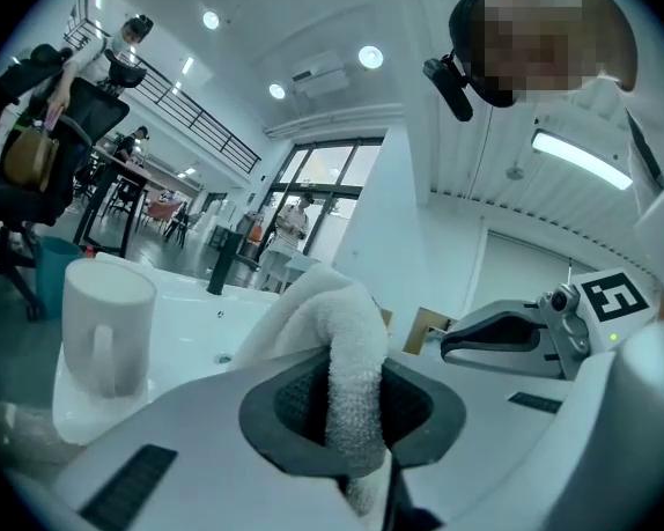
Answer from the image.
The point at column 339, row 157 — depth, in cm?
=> Roughly 465.9 centimetres
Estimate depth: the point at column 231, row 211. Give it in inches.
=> Roughly 231.3 inches
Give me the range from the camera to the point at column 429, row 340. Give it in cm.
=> Roughly 195.0 centimetres
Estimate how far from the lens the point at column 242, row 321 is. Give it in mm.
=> Roughly 485 millimetres
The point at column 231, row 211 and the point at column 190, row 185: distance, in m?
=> Roughly 3.108 metres
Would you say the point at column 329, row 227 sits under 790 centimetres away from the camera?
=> Yes
